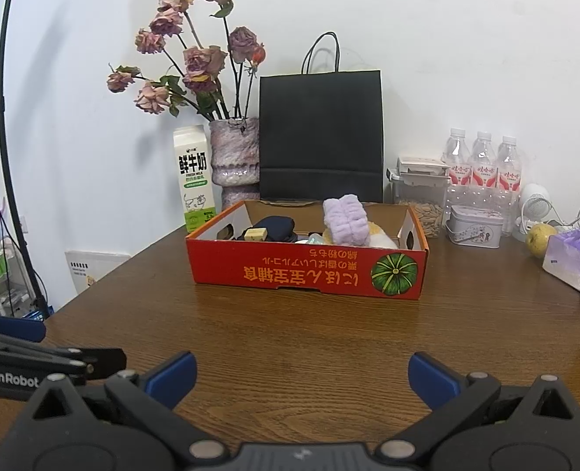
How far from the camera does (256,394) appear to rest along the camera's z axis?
0.852ft

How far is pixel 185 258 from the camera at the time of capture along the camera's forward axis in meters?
0.56

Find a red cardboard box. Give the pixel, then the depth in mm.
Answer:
(303, 268), 415 mm

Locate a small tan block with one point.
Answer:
[257,234]

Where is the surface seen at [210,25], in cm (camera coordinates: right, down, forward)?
(-20.8, -55.3, 69.7)

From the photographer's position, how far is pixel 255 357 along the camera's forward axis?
12.14 inches

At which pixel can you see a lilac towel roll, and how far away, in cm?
[346, 220], 45.4 cm

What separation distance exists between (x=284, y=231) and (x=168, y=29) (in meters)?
0.45

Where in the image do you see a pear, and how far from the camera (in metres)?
(541, 233), 0.475 metres

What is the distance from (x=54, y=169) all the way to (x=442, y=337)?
1358 millimetres

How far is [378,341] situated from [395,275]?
0.10 m

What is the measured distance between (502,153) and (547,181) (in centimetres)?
14.8

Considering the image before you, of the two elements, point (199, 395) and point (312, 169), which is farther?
point (312, 169)

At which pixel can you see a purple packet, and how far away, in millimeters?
(576,260), 379 millimeters

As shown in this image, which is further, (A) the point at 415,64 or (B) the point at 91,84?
(B) the point at 91,84

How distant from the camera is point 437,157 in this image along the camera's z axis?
26.13 inches

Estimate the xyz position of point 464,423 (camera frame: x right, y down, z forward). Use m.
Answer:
(0.040, 0.042, 0.057)

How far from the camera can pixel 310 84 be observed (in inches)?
23.40

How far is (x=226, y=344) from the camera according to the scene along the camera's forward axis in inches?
13.05

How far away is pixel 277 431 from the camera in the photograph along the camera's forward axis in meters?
0.22

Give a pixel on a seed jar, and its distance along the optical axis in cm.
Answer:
(423,199), 58.7 cm

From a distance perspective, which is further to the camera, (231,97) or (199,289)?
(231,97)

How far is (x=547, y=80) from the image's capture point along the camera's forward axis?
507 millimetres
